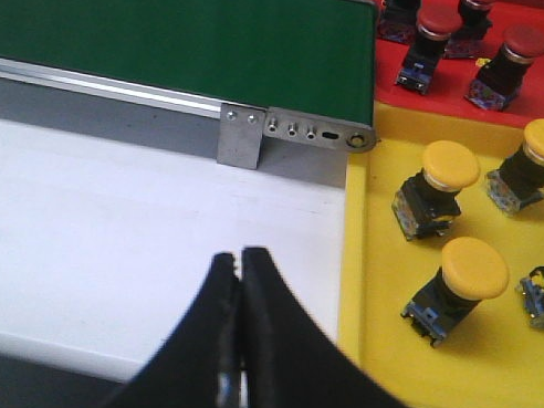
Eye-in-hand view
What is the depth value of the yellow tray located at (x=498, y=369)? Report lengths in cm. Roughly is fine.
35cm
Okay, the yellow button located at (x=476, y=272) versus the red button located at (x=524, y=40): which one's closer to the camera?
The yellow button
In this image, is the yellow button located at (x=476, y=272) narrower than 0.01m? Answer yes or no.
No
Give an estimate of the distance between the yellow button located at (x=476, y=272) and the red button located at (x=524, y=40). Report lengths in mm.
233mm
